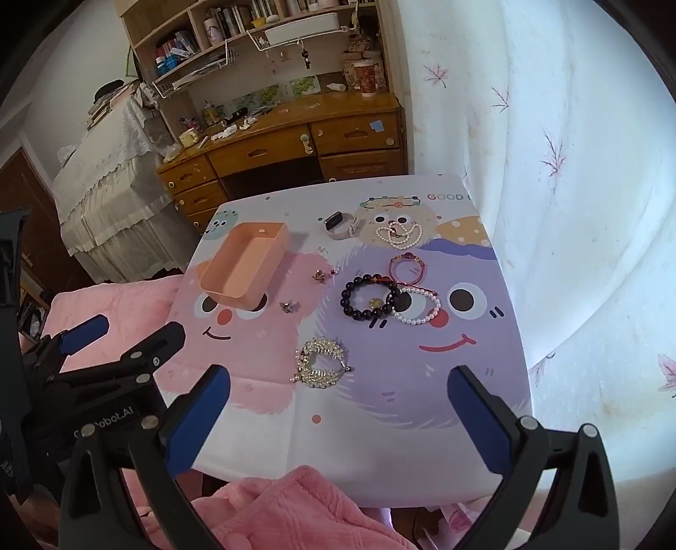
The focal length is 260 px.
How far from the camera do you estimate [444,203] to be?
49.6 cm

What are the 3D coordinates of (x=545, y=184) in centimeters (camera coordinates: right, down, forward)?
(22.6, -11.7, 19.8)

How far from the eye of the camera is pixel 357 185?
22.94 inches

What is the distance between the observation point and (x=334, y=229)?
1.671 feet

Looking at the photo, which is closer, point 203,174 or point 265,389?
point 265,389

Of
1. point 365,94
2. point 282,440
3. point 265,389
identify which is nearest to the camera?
point 282,440

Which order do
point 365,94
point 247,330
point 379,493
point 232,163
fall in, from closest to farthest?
1. point 379,493
2. point 247,330
3. point 365,94
4. point 232,163

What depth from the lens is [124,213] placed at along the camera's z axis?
1062 mm

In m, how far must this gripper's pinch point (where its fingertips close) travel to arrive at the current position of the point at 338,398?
0.23

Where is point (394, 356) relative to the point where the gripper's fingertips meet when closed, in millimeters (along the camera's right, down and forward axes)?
(76, 53, 216)

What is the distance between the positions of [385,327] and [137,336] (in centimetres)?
75.8

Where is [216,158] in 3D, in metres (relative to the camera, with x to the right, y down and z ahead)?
(-0.546, -0.591, 0.947)

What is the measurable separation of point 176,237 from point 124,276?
2.397ft

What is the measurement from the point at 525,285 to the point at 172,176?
142.4cm

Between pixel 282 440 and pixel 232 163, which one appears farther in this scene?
pixel 232 163

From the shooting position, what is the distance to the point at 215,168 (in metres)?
0.99

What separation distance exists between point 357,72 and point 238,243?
0.89m

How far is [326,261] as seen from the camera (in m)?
0.47

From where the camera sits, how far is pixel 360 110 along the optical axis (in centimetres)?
76.7

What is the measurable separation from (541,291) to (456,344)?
141mm

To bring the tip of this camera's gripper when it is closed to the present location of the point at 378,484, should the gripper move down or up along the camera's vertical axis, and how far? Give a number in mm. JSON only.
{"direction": "down", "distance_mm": 202}

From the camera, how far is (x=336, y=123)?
0.82 m

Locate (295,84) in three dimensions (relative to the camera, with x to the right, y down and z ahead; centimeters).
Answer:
(-23.8, -113.0, 106.8)

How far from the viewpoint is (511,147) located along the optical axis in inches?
9.58

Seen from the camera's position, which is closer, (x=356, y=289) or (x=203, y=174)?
(x=356, y=289)

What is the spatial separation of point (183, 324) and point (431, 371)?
46.0 cm

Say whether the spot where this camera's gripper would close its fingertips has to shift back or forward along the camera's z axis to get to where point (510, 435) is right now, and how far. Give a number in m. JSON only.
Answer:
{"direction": "back", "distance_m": 0.071}
